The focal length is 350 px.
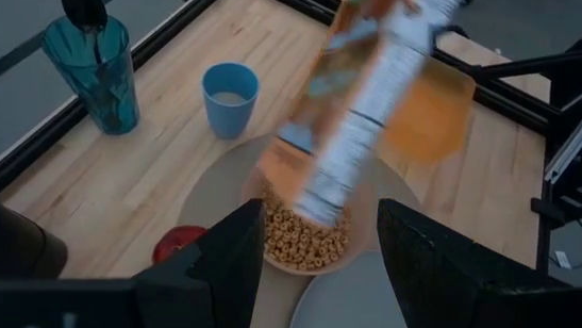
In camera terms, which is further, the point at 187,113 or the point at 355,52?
the point at 187,113

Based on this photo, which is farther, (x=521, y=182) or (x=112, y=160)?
(x=521, y=182)

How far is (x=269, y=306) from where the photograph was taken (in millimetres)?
433

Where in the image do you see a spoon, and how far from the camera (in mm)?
[83, 5], 381 mm

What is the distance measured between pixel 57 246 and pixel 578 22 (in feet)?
11.798

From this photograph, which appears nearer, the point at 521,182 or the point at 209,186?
the point at 209,186

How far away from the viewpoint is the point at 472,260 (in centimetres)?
6.7

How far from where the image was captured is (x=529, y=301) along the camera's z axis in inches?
1.90

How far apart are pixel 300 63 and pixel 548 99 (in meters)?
0.549

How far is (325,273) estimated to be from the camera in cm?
42.1

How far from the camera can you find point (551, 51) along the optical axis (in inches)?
93.88

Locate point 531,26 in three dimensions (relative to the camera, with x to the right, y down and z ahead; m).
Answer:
(1.786, -1.023, 2.493)

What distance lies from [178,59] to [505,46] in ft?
8.096

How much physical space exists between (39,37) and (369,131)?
1.993 meters

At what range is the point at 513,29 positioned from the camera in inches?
95.45

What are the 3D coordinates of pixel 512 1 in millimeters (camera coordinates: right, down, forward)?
(1720, -1261, 2608)

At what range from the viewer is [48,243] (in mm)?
388

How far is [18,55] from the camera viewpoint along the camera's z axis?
5.211ft
